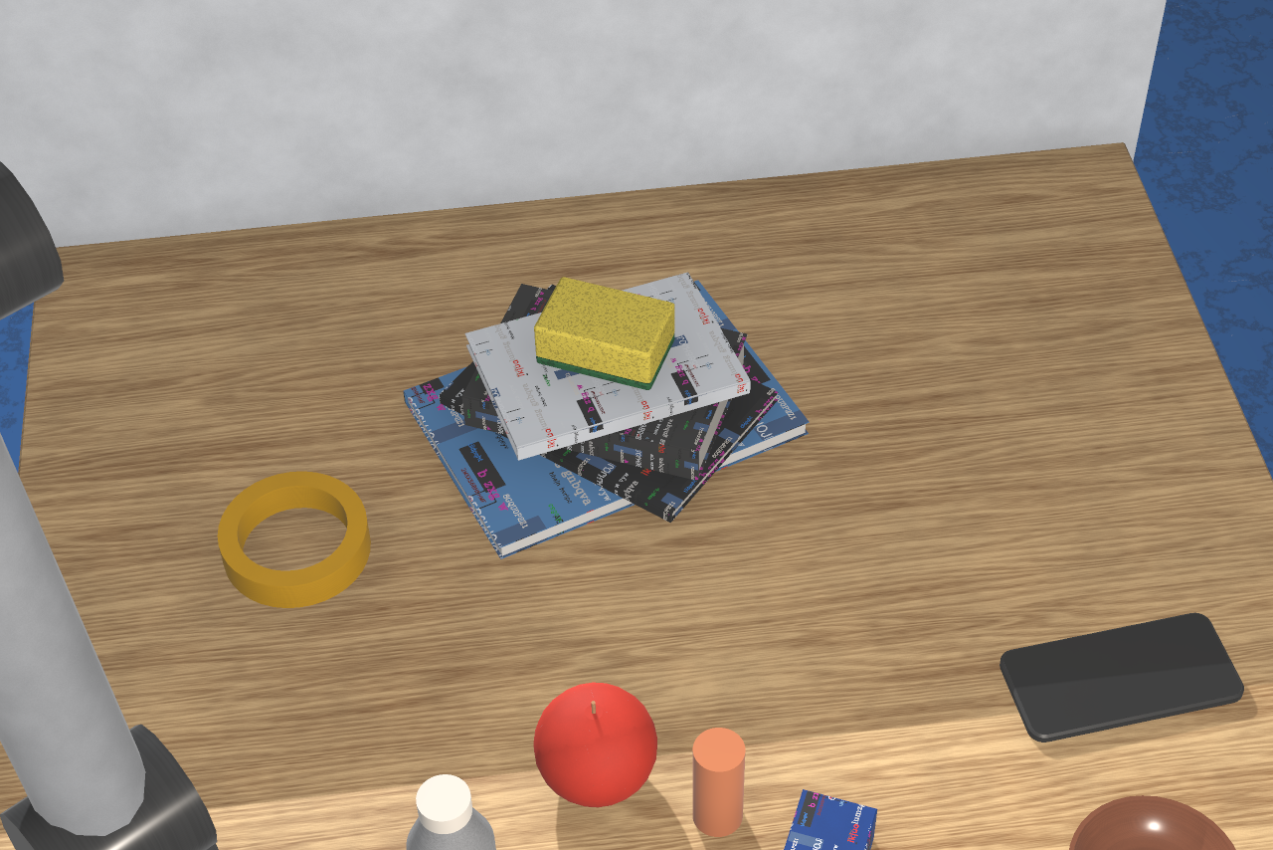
What depth does the camera see the phone @ (1120, 677) at? [m] -> 1.38
How far away from the viewer does the cylinder @ (718, 781) sit? [m] -> 1.26
Distance of the spot at (856, 72) from camera < 4 m? -> yes
Please determine how far apart the spot at (287, 812) and the spot at (856, 72) are. [m] -> 0.73
From this vantage point, how far off is the sponge @ (605, 332)? [m] -> 1.46
Tell me how far into the scene the spot at (682, 406) sits, measured from the camera. [m] -> 1.47
Let me know the depth of the spot at (179, 66). [m] -> 1.57
